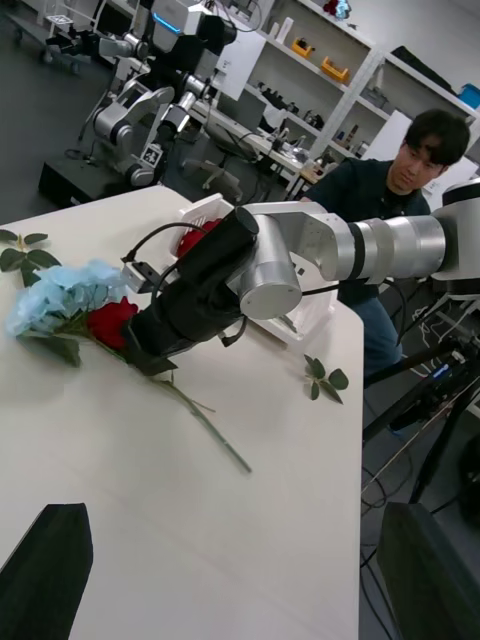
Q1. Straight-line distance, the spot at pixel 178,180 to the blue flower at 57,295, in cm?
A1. Just about 343.7 cm.

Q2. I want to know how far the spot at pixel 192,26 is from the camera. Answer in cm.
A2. That's 189.0 cm.

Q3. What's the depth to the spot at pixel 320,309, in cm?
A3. The spot at pixel 320,309 sits about 84.0 cm away.

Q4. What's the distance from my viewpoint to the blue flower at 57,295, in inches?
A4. Somewhere near 19.8 in.

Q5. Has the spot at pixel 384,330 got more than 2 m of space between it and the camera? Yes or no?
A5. No.

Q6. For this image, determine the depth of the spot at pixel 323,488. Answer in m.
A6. Looks like 0.575 m.

